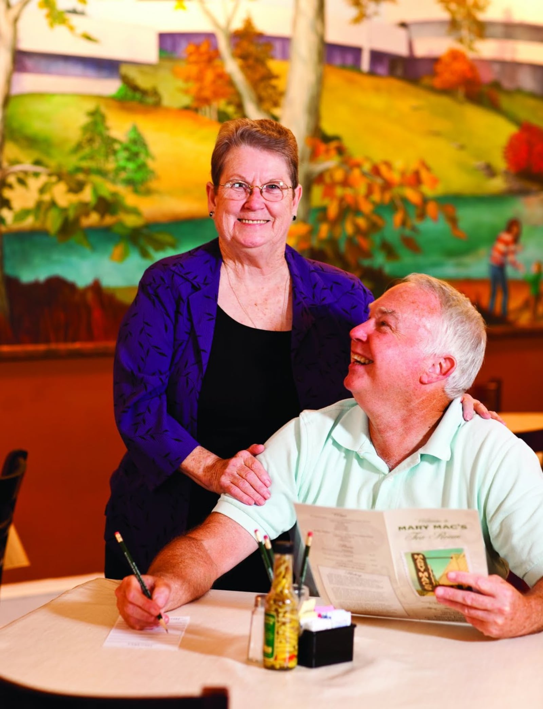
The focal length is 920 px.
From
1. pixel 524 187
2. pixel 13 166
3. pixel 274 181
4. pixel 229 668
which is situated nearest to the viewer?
pixel 229 668

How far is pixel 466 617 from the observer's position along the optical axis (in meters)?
1.62

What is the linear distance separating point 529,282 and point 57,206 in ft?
9.16

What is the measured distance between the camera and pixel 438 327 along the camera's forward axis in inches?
76.7

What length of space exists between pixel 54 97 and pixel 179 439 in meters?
2.56

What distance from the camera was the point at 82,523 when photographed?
4398 millimetres

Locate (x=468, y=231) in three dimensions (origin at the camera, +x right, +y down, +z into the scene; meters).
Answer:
(1.12, -0.70, 5.23)

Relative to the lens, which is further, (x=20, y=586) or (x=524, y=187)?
(x=524, y=187)

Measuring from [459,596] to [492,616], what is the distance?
0.08 meters

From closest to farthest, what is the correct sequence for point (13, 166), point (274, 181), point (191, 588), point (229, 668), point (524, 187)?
point (229, 668) < point (191, 588) < point (274, 181) < point (13, 166) < point (524, 187)

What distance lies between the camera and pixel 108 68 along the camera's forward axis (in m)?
4.27

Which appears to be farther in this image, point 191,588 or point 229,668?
point 191,588

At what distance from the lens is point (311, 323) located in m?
2.31

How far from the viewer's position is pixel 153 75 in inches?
172

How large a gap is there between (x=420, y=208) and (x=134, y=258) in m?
1.67

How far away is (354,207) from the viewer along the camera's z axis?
4.88 metres

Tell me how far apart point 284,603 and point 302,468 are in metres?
0.58

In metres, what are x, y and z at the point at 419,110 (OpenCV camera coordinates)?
(0.82, -1.35, 5.11)

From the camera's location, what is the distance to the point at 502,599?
1581 millimetres

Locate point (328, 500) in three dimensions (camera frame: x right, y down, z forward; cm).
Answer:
(12, 31, 198)

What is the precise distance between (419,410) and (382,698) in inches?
28.0

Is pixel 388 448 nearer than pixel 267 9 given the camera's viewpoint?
Yes

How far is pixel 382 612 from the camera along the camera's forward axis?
5.62 feet
